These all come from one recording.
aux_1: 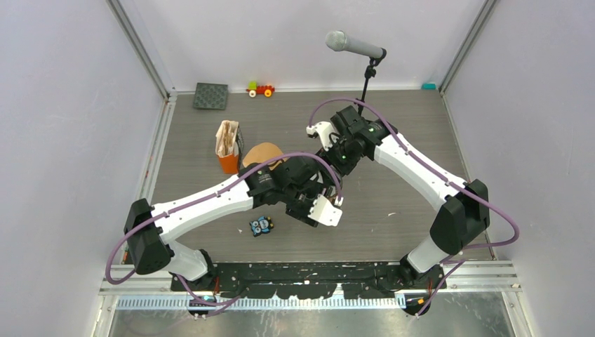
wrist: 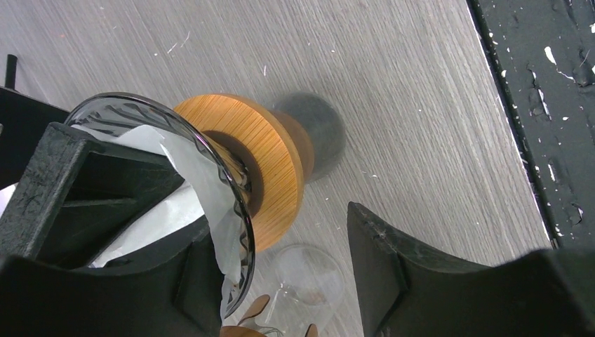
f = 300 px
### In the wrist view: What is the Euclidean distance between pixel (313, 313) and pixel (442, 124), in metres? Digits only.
0.264

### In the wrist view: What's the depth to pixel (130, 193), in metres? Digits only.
0.137

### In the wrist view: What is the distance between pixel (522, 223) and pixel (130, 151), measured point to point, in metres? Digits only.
0.303

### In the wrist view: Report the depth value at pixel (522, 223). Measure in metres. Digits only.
0.260

